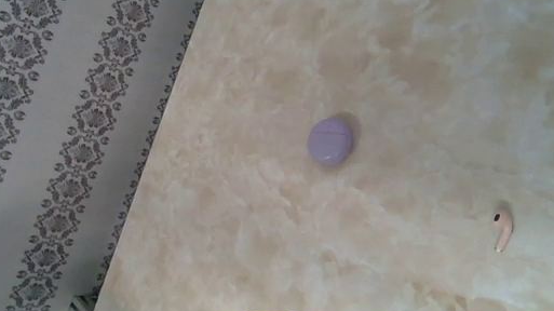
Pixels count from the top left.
**Question:** Can you estimate how wide the light purple earbud at (329, 142) actually is, in centimetres? Tell me briefly.
**Answer:** I'd put it at 4.6 cm.

**Question:** I'd like to know which is nearer the camera: the pink earbud at (502, 220) or the light purple earbud at (329, 142). Tell me briefly.
**Answer:** It's the pink earbud.

